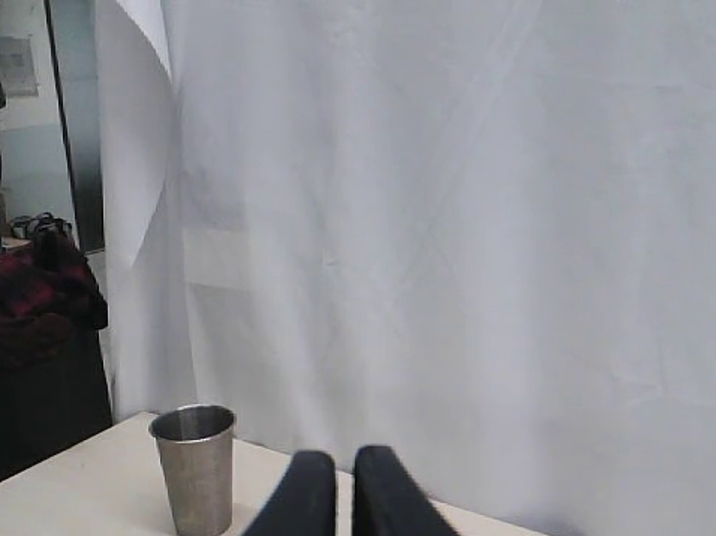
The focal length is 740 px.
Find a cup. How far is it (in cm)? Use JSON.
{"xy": [195, 472], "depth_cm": 77.7}
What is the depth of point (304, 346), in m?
0.919
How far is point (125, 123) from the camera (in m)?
0.981
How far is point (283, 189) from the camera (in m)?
0.869
